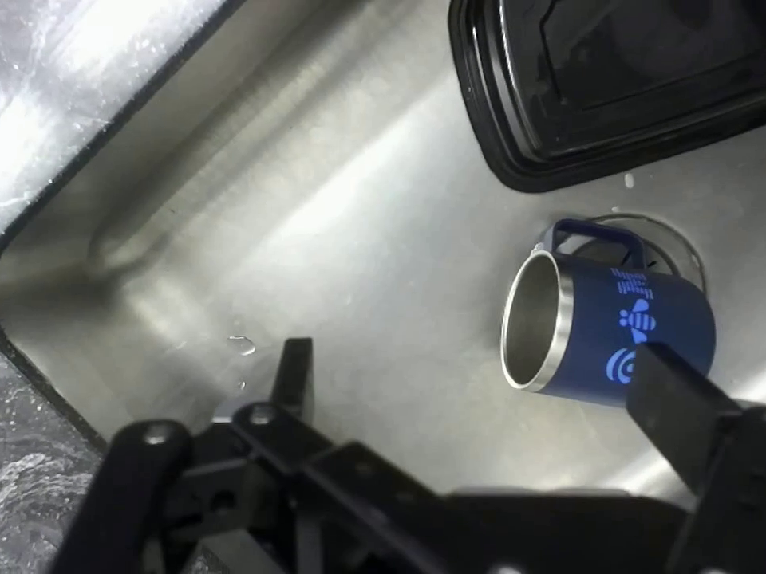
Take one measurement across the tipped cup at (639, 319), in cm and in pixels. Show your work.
Real size ≈ 12.6 cm
Opposite edges: (507, 297), (714, 332)
Apparent size = √((714 − 507)² + (332 − 297)²) = 210 px
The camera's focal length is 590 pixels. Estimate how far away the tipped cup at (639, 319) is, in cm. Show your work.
Distance = focal length × real size ÷ apparent size = 590 × 12.6 ÷ 210 = 35.4 cm
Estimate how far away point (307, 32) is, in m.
0.368
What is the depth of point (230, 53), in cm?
29.1
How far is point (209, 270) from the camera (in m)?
0.411
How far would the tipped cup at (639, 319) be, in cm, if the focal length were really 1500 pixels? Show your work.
Distance = focal length × real size ÷ apparent size = 1500 × 12.6 ÷ 210 = 90.0 cm
